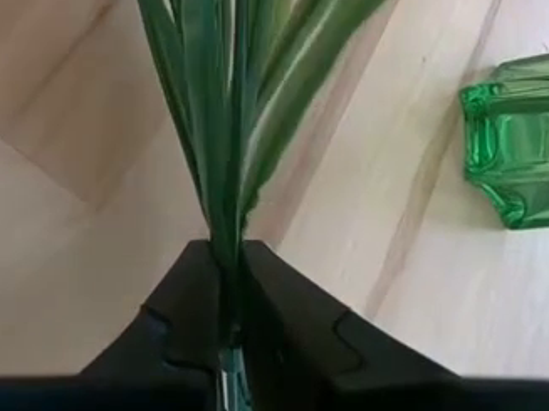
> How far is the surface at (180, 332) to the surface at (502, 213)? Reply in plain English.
175 mm or so.
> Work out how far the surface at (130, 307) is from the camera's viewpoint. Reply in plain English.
Somewhere near 113 mm.
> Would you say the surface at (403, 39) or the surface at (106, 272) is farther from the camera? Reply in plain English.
The surface at (403, 39) sits farther back.
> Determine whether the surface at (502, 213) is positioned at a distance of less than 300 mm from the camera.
yes
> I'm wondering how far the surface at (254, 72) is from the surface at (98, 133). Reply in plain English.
I'd say 36 mm.
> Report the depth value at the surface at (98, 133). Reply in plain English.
Close to 110 mm.
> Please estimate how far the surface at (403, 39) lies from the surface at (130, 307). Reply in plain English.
It's about 130 mm.
